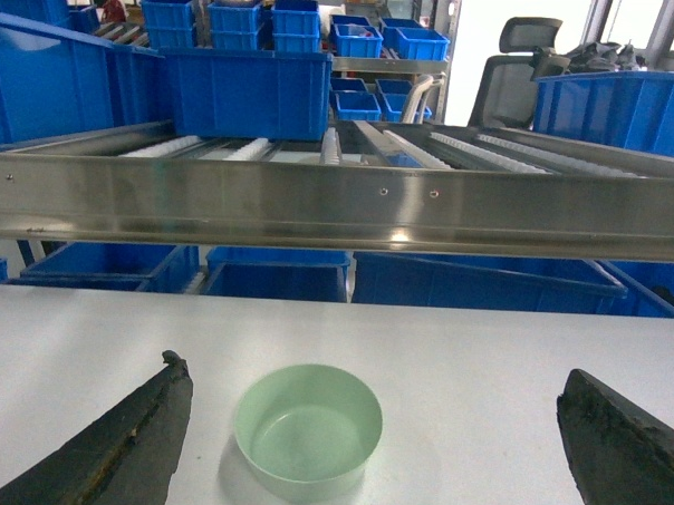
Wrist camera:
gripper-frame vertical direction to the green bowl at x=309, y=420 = Down.
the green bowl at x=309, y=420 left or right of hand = Left.
